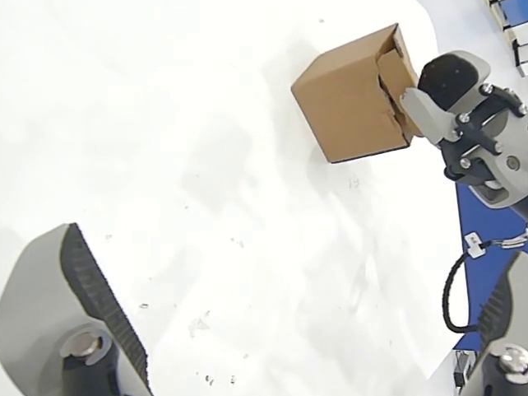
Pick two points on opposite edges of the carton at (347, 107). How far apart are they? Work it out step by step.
Real size ≈ 9.8 cm
Endpoints: (308, 124), (415, 79)
Size in pixels = √((415 − 308)² + (124 − 79)²) = 116 px
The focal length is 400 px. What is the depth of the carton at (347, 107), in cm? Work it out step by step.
Depth = focal length × real size / size in pixels = 400 × 9.8 / 116 = 33.8 cm
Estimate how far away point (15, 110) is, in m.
0.168
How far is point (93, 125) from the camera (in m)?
0.197
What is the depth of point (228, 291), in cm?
26.4
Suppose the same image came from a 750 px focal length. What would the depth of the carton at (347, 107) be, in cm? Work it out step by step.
Depth = focal length × real size / size in pixels = 750 × 9.8 / 116 = 63.4 cm
